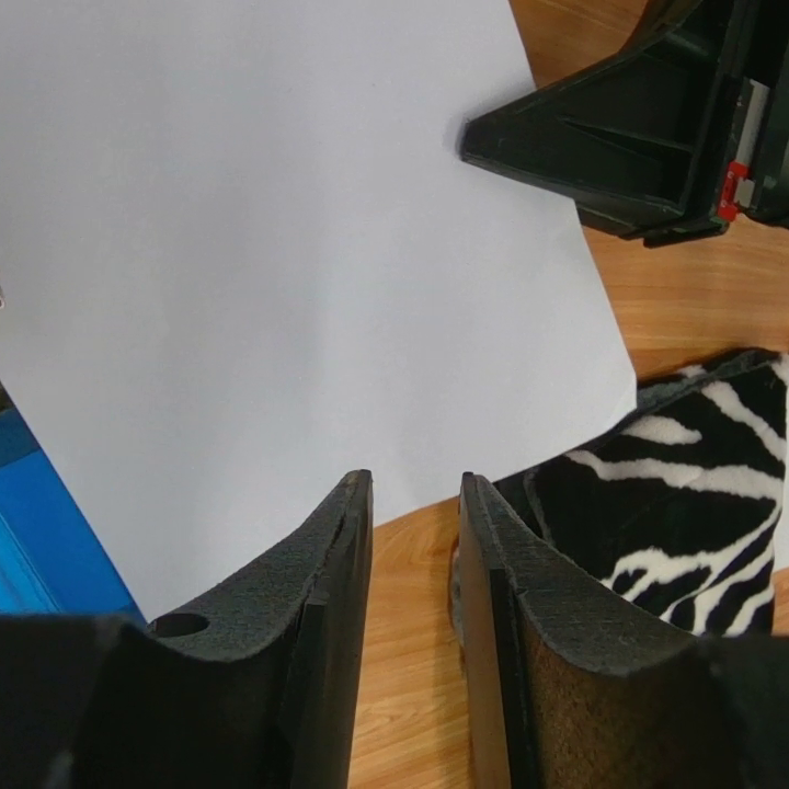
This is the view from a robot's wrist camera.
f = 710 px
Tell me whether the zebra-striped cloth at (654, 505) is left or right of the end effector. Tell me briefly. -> Hmm, right.
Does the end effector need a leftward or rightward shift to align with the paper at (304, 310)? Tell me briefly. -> Left, judging by the image.
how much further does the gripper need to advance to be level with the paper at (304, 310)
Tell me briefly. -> About 12.9 centimetres, forward only.
